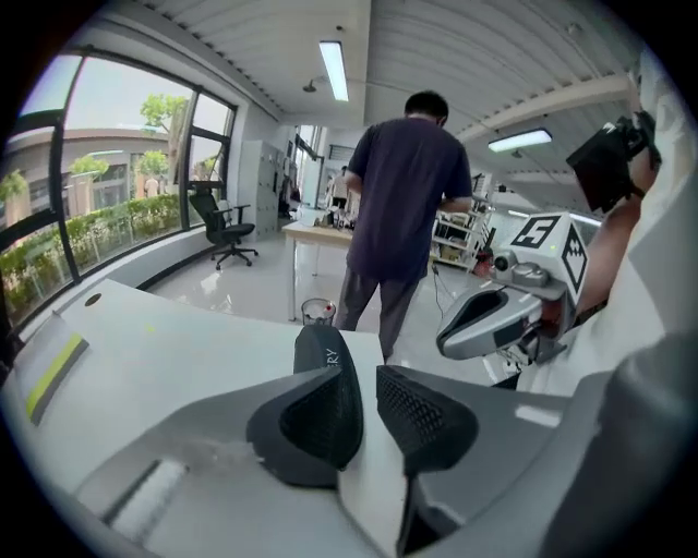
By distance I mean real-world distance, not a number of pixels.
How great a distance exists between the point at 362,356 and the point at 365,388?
0.171 ft

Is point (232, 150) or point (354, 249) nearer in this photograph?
point (354, 249)

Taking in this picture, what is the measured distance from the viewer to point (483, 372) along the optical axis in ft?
3.623

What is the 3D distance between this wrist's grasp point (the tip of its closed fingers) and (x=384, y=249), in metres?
0.573

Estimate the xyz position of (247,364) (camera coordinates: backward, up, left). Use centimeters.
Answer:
(-18.5, -10.8, 14.3)

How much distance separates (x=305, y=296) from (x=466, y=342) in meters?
1.618

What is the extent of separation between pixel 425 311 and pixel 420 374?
186.0 cm

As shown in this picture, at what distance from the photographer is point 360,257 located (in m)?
0.695

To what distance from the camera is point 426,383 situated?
0.070 meters

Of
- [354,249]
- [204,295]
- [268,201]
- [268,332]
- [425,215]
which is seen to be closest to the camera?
[268,332]

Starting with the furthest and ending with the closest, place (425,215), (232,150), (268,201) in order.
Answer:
(268,201) > (232,150) > (425,215)

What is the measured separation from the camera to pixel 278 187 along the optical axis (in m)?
3.095

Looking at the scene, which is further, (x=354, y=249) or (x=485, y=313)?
(x=354, y=249)

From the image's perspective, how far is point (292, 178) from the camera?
12.001ft

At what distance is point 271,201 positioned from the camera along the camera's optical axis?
9.567 feet

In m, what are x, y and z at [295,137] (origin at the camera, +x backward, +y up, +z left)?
(-3.441, 3.934, 1.590)

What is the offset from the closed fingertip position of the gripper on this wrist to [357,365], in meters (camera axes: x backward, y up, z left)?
(-0.116, -0.066, 0.004)

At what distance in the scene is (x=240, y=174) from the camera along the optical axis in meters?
2.203

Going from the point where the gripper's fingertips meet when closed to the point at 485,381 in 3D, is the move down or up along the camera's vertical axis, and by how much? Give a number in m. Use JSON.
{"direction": "down", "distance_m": 0.755}

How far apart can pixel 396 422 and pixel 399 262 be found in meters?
0.618

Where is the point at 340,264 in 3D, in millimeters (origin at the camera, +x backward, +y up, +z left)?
(-2481, 297, 203)

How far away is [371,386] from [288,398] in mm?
173

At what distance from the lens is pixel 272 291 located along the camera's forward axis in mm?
1595

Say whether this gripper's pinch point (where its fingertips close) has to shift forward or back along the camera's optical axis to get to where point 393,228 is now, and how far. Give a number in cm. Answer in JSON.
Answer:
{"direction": "forward", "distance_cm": 49.1}

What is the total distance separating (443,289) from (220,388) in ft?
8.713

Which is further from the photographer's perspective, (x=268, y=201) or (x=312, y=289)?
(x=268, y=201)

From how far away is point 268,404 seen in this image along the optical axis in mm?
54
